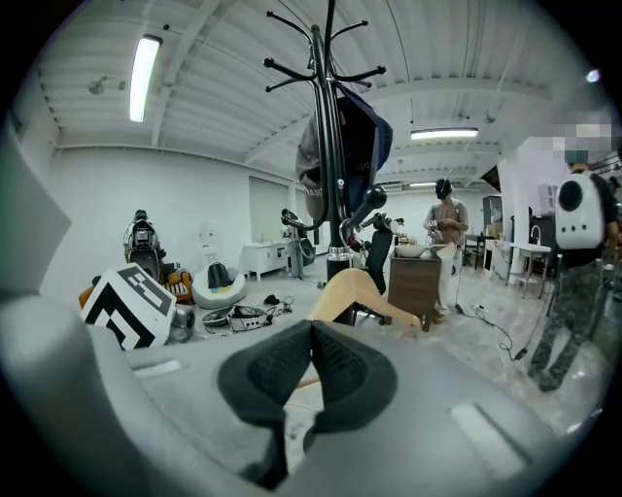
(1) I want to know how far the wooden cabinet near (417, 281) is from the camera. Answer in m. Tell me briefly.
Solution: Maybe 1.20 m.
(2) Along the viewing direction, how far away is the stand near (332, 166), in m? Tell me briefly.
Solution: Estimated at 0.24 m.
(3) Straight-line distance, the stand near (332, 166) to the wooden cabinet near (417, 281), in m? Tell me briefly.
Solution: ~1.44 m
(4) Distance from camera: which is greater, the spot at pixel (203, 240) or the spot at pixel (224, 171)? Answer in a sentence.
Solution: I think the spot at pixel (224, 171).
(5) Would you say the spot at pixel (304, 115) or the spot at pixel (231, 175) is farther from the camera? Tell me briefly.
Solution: The spot at pixel (231, 175).
